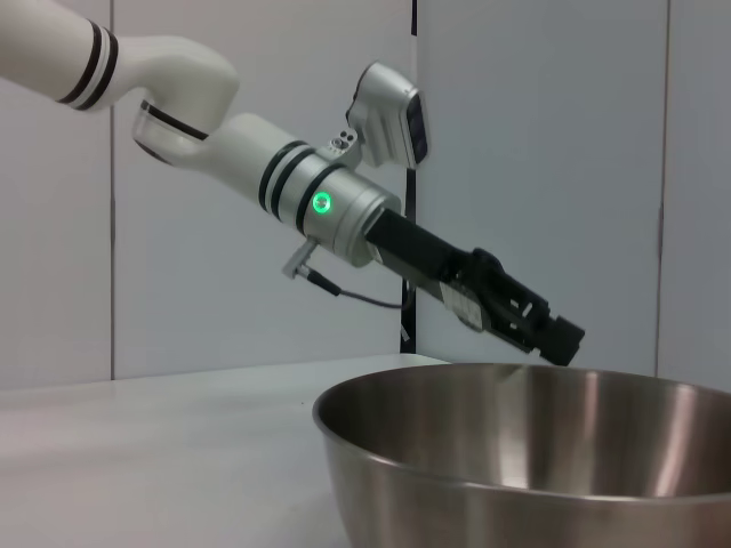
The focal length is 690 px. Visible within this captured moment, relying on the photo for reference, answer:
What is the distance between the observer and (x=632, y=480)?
1.274ft

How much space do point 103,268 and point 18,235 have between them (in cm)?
9.3

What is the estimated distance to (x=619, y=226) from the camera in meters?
0.731

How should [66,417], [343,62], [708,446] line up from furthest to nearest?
[343,62] > [66,417] > [708,446]

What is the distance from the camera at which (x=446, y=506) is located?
0.244 metres

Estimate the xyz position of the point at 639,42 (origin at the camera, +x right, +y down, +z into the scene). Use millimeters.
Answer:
(265, -233, 698)

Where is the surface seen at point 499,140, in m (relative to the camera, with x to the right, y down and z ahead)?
(0.159, -0.170, 0.873)

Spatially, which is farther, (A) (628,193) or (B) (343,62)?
(B) (343,62)

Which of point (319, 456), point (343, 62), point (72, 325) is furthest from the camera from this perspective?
point (343, 62)

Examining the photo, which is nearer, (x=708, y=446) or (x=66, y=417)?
(x=708, y=446)

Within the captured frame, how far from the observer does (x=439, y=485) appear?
0.244 m

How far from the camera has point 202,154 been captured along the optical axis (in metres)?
0.516

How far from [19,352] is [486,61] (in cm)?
64.7

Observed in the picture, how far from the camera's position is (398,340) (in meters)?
1.039

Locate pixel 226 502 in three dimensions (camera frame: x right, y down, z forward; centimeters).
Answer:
(-9.3, 14.4, 44.2)

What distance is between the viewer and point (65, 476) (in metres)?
0.483

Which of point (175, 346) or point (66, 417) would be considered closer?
point (66, 417)

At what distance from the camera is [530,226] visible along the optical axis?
2.743 feet

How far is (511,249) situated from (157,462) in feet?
1.682

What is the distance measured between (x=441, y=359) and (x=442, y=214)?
211 millimetres

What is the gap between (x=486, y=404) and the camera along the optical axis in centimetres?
42.9

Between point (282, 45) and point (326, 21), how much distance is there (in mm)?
75

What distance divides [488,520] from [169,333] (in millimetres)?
672
